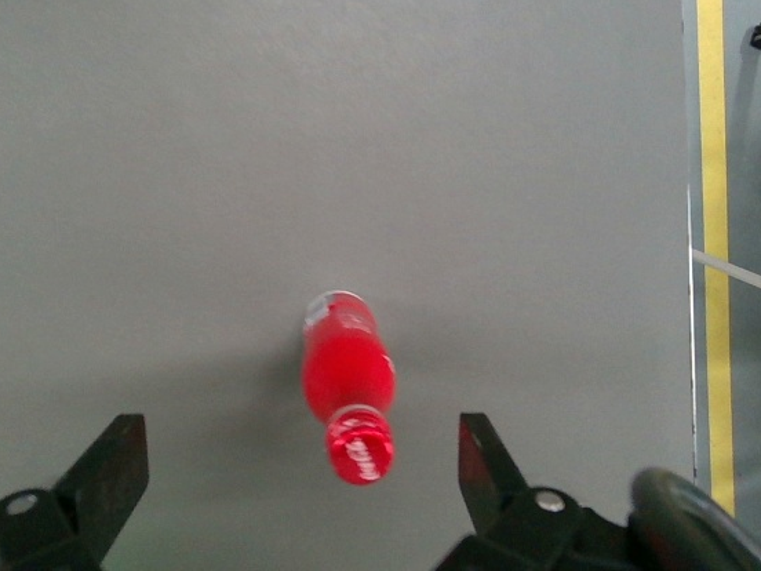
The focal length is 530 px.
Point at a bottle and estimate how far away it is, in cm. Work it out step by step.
Location: (346, 363)
Opposite edges: (303, 388), (394, 388)
Span in pixels = 394 - 303 = 91 px
Real span: about 4.8 cm
Distance = focal length * real span / span in pixels = 530 * 4.8 / 91 = 28.0 cm
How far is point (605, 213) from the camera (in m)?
0.403
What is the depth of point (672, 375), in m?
0.425
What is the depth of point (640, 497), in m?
0.134
